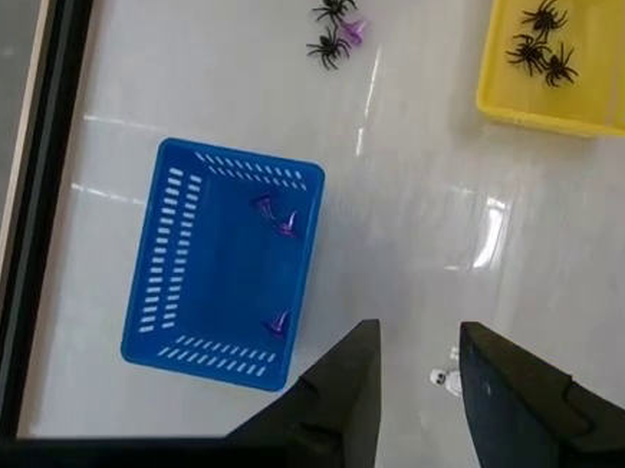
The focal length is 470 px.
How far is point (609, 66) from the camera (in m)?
0.35
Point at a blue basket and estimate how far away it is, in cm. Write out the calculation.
Location: (167, 270)
Edge pixels: (201, 376), (244, 150)
Size in pixels = √((244 − 201)² + (376 − 150)²) = 230 px
Physical size ≈ 15.3 cm
Depth = focal length × physical size ÷ size in pixels = 470 × 15.3 ÷ 230 = 31.3 cm
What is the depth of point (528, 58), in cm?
35.3
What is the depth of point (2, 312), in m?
0.36
